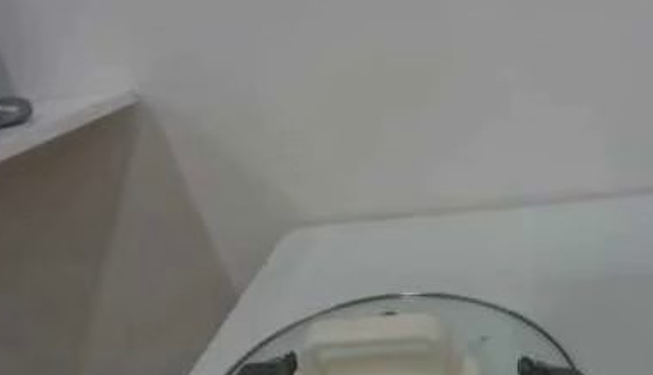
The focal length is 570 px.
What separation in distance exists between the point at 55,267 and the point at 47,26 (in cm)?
35.0

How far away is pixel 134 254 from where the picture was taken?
0.840 m

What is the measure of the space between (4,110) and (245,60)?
0.259 m

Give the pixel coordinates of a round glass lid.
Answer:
(386, 360)

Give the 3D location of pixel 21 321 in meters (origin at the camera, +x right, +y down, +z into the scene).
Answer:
(-0.482, 0.214, 0.936)

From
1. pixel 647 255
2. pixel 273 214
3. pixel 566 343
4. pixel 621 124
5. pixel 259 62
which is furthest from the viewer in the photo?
pixel 273 214

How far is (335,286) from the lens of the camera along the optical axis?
0.578 m

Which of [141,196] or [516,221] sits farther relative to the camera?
[141,196]

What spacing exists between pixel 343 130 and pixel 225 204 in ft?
0.644

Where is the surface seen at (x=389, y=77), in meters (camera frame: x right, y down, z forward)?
(0.076, -0.128, 0.669)

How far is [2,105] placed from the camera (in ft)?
2.051

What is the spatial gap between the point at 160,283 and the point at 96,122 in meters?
0.242

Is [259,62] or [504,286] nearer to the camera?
[504,286]

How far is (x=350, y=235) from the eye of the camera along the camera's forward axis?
68.6 cm

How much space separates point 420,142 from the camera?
68.3cm

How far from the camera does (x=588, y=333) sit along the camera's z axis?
0.426 metres

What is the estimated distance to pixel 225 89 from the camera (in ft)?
2.370

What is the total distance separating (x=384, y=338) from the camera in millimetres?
359
